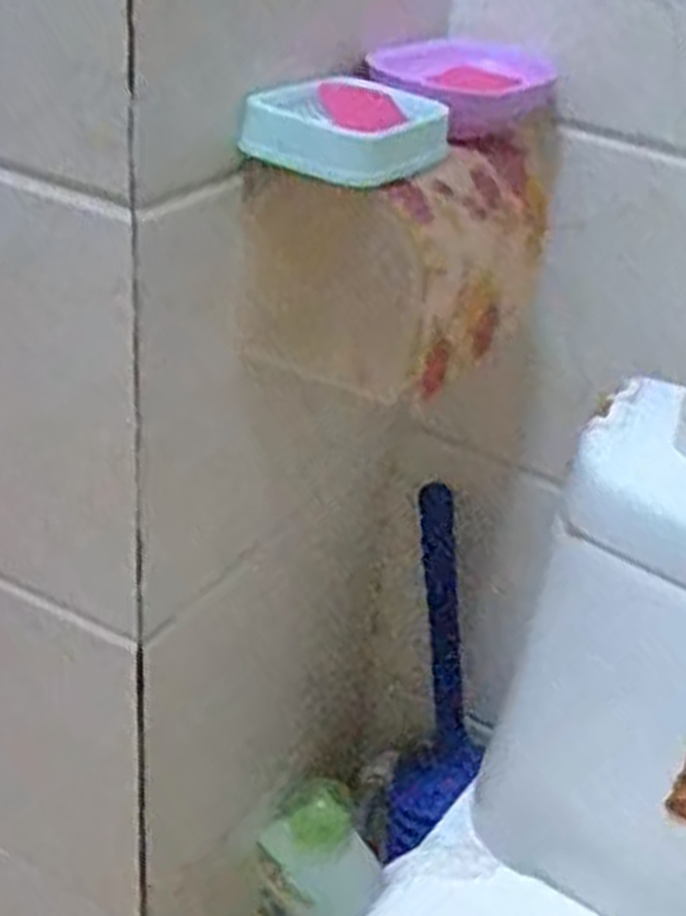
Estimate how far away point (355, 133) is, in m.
0.650
